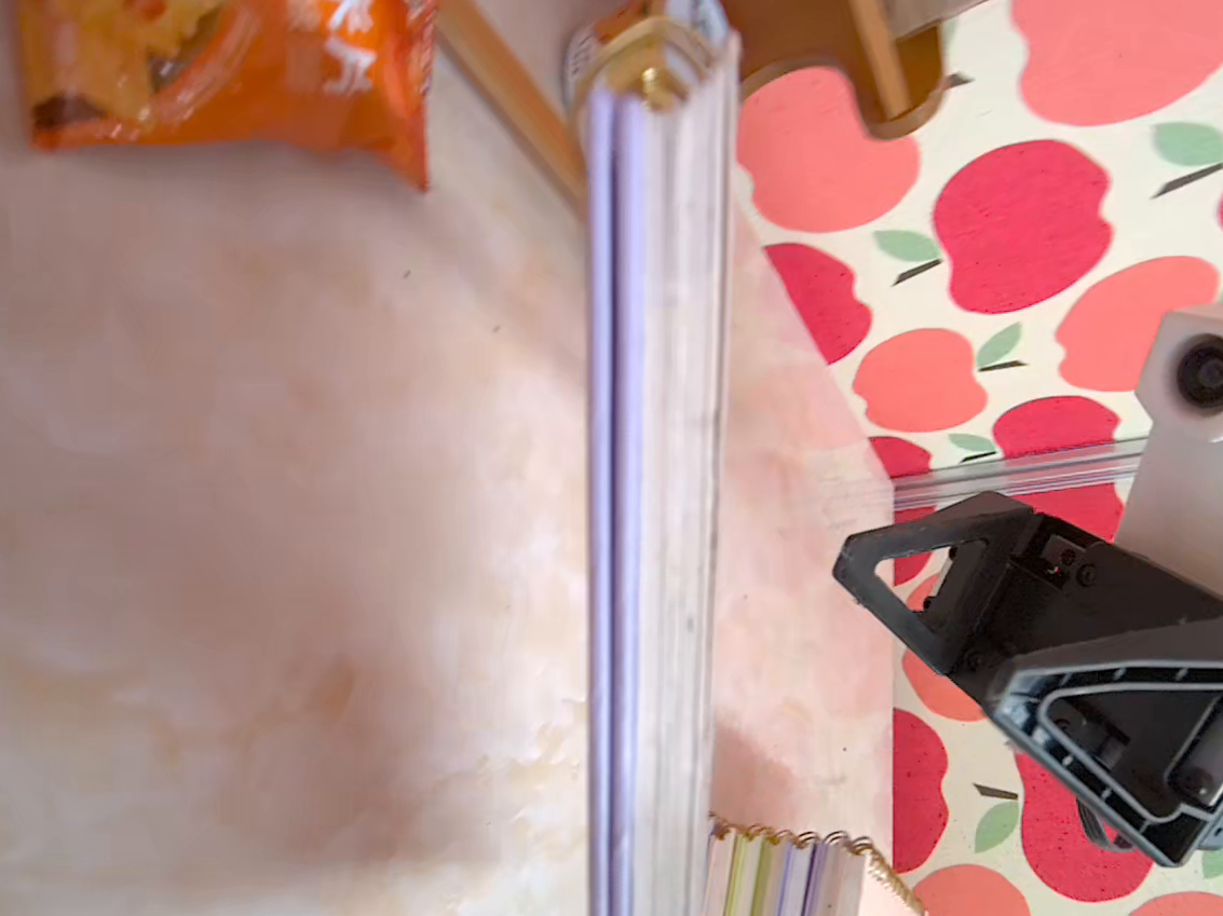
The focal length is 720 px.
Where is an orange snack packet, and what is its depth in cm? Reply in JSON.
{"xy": [188, 32], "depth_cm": 19.3}
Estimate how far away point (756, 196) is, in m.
0.619
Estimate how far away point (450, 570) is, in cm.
29.0
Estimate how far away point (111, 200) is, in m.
0.199
